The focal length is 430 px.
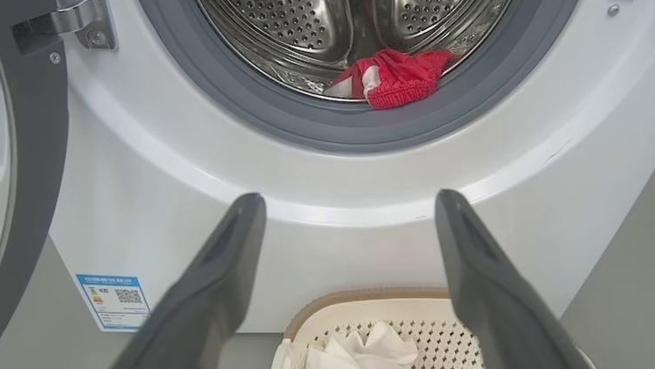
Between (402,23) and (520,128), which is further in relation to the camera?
(402,23)

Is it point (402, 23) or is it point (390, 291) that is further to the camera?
point (402, 23)

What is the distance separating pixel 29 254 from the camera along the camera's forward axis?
0.32 m

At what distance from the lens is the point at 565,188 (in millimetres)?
413

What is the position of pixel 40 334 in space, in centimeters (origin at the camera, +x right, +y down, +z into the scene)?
(-37.7, 19.7, 60.0)

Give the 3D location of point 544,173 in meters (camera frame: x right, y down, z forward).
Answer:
(0.204, -0.010, 0.398)

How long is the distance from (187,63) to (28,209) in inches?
6.02

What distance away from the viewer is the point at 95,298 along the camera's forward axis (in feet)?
1.79

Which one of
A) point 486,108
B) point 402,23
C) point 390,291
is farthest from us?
point 402,23

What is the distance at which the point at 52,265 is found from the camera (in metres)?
0.67

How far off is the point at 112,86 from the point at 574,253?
0.50m

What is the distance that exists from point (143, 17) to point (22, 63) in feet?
0.32

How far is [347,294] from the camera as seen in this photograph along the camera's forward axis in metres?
0.49

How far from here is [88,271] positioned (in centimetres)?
50.9

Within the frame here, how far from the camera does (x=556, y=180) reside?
0.41 m

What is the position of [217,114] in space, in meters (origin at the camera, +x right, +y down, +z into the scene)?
(-0.098, -0.063, 0.385)

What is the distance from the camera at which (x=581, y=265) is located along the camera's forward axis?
0.49 m

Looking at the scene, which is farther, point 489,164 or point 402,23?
point 402,23

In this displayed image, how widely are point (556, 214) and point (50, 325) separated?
0.65 m

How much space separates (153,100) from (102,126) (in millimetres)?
48

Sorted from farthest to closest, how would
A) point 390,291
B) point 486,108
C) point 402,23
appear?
point 402,23 → point 390,291 → point 486,108

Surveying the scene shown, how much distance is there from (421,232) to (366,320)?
0.422 feet

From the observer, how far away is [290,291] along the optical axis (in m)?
0.52
